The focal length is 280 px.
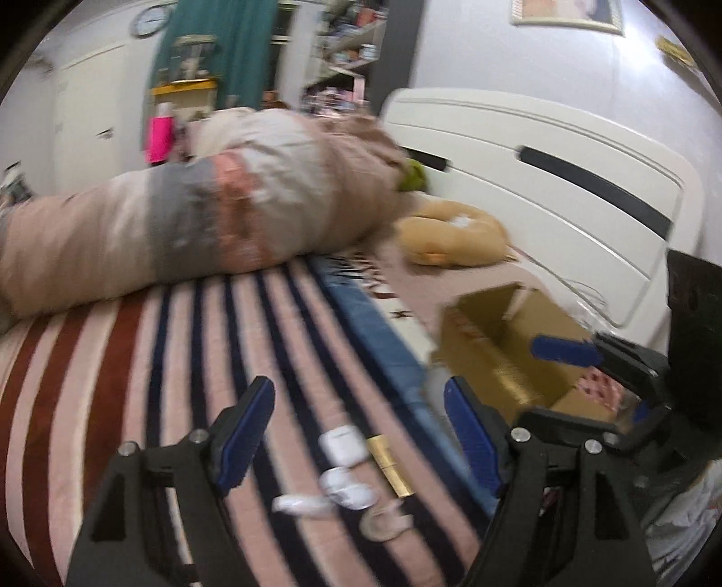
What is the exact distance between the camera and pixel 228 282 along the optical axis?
55.5 cm

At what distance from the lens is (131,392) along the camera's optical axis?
286mm

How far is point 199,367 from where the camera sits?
361mm

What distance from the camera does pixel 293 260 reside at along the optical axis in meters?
0.677

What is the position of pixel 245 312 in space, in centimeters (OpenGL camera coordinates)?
(-21.4, -1.3, -48.8)

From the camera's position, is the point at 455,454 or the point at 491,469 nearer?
the point at 491,469

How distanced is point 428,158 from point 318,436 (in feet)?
3.631

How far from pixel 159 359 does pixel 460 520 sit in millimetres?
481

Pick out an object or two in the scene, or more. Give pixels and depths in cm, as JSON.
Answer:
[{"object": "white headboard", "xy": [563, 180], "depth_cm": 56.3}, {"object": "striped blanket", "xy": [135, 361], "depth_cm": 33.2}]

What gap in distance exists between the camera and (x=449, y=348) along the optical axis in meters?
0.302

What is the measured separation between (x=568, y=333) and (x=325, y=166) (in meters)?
0.526

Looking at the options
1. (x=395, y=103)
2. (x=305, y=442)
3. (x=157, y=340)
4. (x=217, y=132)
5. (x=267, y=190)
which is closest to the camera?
(x=305, y=442)

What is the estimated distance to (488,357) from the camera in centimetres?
24.2

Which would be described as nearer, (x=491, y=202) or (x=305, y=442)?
(x=305, y=442)

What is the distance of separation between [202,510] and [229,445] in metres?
0.027

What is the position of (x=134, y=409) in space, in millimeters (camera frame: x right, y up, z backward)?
(-311, -143, -266)

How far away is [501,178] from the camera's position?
0.750 m

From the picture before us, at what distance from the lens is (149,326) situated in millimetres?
400
